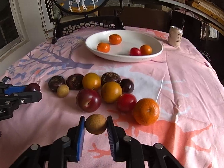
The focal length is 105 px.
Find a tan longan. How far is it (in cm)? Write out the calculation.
Pixel: (96, 124)
Opposite edges: (95, 113), (95, 134)
Apparent size = 134 - 113 = 21 px
True size ~ 2.3 cm
Distance from the camera = focal length * true size / apparent size = 105 * 2.3 / 21 = 11.5 cm
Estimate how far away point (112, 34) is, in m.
0.325
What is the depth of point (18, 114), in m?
0.187
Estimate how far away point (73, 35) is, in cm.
51.0
